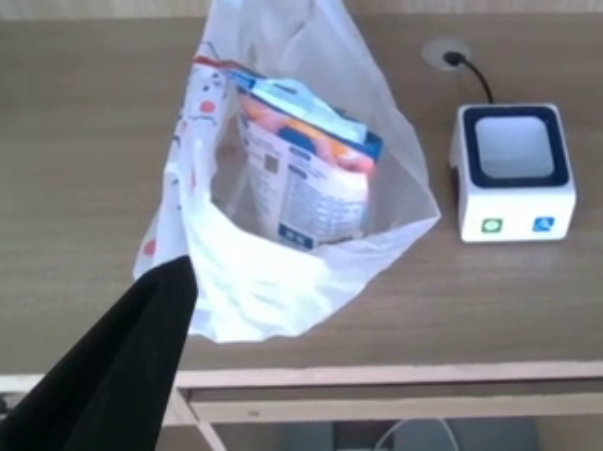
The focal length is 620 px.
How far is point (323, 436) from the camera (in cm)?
120.8
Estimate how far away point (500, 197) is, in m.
0.518
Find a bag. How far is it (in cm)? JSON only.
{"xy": [281, 29], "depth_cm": 59.8}
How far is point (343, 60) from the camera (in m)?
0.579
